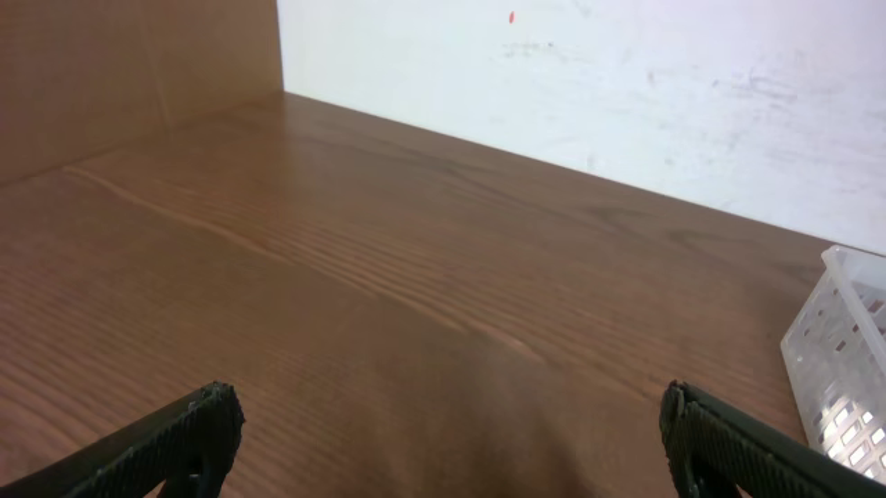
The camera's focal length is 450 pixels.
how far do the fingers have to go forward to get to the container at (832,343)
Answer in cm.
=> 16.6 centimeters
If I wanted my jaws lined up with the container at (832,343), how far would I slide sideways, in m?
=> 0.255 meters right
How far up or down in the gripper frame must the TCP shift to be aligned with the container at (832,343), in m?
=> 0.113 meters down
